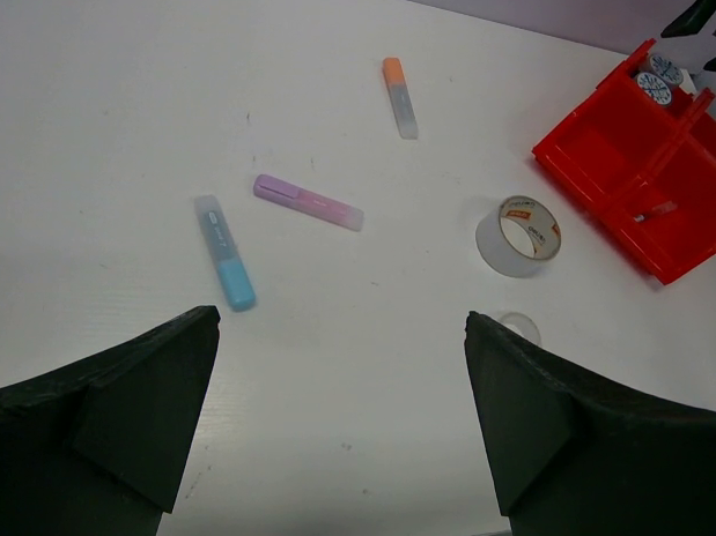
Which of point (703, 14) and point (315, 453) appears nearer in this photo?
point (315, 453)

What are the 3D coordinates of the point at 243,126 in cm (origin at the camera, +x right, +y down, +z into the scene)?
(-12.5, -15.5, 49.6)

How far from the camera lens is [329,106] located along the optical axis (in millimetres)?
543

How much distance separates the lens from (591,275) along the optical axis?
0.565m

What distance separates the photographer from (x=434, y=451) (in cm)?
42.0

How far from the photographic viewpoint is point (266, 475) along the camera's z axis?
0.371 meters

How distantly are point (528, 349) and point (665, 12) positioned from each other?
0.883 m

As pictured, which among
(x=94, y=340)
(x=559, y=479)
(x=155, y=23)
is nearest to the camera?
(x=559, y=479)

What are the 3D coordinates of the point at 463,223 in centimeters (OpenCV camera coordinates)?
(12.4, -5.2, 53.5)

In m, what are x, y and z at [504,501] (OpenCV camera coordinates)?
(0.035, 0.056, 0.108)

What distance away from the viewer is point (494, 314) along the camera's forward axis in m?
0.499

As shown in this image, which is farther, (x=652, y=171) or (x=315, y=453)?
(x=652, y=171)

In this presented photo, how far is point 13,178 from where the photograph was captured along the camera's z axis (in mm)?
401

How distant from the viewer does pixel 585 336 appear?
525mm

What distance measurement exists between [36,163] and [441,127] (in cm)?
44.7

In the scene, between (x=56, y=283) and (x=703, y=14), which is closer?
(x=56, y=283)

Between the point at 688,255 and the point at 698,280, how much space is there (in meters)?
0.091

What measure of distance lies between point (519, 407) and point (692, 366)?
23.67 inches

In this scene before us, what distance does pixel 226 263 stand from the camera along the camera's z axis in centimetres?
41.4

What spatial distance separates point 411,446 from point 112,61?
49.7 cm

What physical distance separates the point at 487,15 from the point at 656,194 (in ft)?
1.230

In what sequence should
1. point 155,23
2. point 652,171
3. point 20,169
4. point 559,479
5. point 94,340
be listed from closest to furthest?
1. point 559,479
2. point 94,340
3. point 20,169
4. point 155,23
5. point 652,171

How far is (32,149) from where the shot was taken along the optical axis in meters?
0.417
